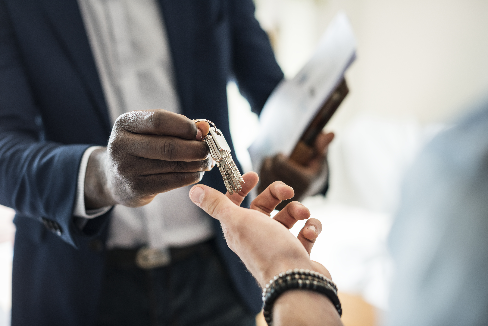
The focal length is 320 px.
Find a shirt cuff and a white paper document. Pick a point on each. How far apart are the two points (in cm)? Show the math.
Shirt cuff: at (81, 190), depth ≈ 35.0 cm
White paper document: at (303, 93), depth ≈ 51.3 cm
Difference across the image ≈ 30.4 cm
Depth difference = 51.3 - 35.0 = 16.3 cm
Distance = √(difference across the image² + depth difference²) = √(30.4² + 16.3²) = 34.5 cm
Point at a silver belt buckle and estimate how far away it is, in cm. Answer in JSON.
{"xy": [152, 257], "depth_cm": 49.4}
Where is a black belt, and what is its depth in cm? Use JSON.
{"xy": [154, 255], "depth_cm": 49.4}
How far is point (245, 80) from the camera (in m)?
0.633
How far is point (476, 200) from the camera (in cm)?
48.4
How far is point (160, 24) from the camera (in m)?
0.434
